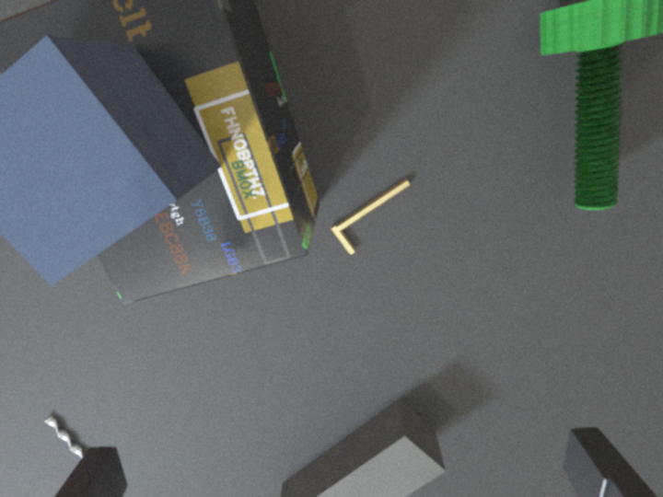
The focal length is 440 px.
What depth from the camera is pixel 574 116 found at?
0.618 ft

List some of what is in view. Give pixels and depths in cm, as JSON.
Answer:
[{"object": "block", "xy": [88, 151], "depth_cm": 9.7}, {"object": "bolt", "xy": [598, 83], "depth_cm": 15.9}, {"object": "box", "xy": [226, 115], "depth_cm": 13.1}, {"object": "hex key", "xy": [364, 212], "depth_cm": 20.4}]

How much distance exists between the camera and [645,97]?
0.18m

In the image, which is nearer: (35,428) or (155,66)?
(155,66)

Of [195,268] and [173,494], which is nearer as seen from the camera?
[195,268]

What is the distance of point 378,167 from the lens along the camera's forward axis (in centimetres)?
19.9

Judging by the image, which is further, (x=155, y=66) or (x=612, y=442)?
(x=612, y=442)

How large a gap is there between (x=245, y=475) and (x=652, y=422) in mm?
239

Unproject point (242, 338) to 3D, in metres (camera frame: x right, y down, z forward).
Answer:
(-0.048, 0.048, 0.236)

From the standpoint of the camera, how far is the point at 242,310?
229mm

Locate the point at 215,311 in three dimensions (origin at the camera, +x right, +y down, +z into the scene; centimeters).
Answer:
(-6.1, 3.3, 23.0)

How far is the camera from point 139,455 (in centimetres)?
27.0

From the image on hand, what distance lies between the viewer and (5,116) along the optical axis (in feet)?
0.31

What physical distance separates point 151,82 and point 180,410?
0.20 meters

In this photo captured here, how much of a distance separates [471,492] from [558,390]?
8.8 cm

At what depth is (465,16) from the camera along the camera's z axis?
0.18 m

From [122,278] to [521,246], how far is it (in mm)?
174

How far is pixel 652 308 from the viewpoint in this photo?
22.1 centimetres
